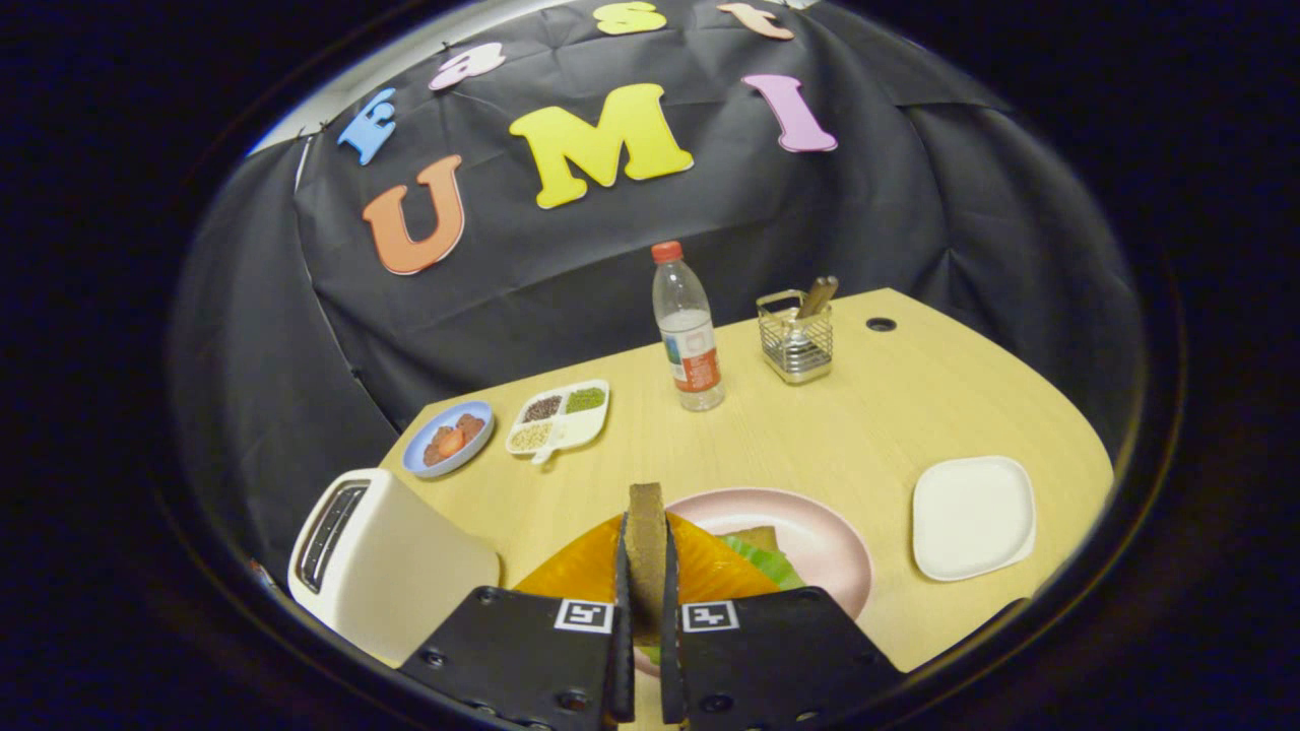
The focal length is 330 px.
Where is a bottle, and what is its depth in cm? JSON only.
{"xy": [684, 318], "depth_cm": 34.0}
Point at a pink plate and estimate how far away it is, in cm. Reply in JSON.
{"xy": [824, 546], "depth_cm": 19.1}
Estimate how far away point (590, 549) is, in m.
0.102
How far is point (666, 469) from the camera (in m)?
0.326
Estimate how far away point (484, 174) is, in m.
0.507
